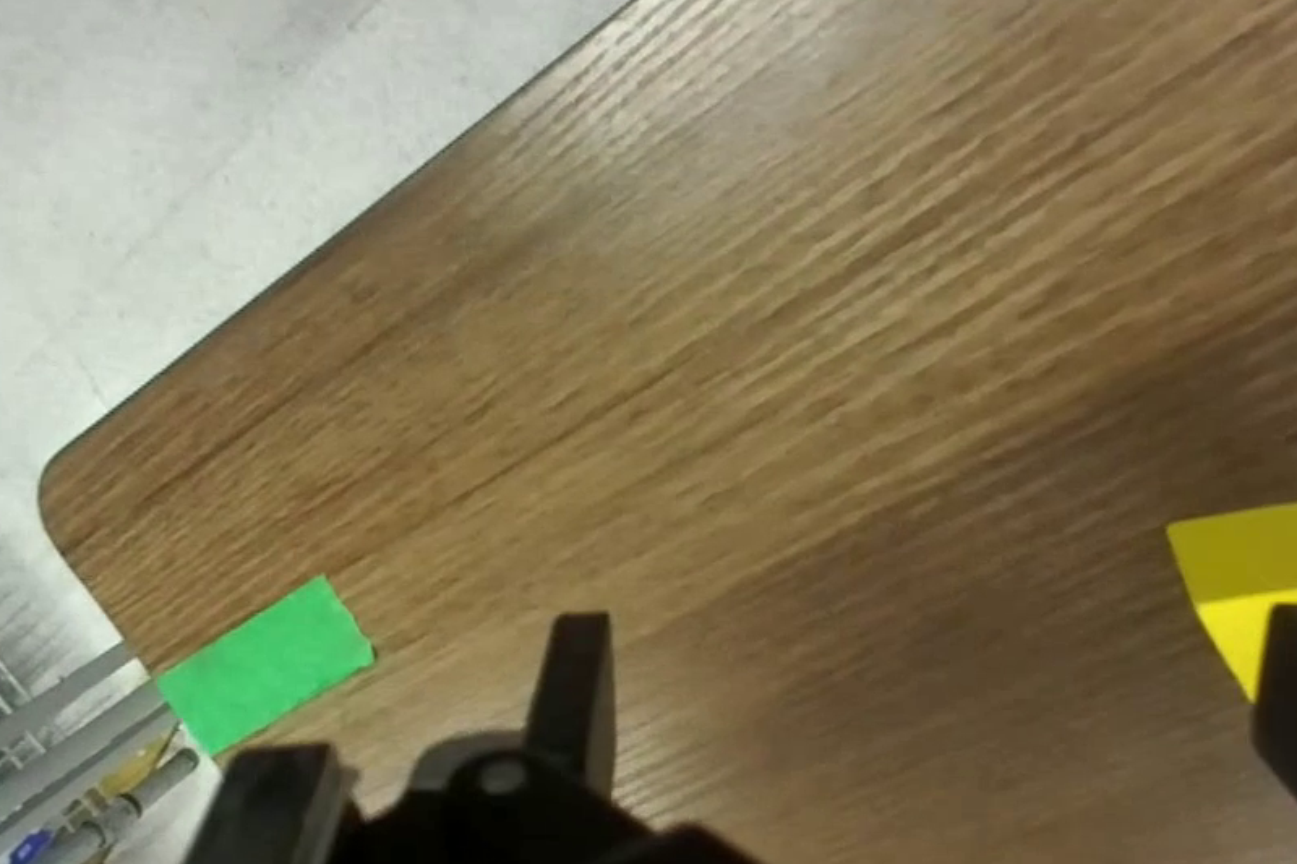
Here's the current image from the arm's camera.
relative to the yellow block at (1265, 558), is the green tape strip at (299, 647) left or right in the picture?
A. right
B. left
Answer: B. left
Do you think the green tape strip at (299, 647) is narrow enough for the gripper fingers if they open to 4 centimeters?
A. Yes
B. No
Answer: A. Yes
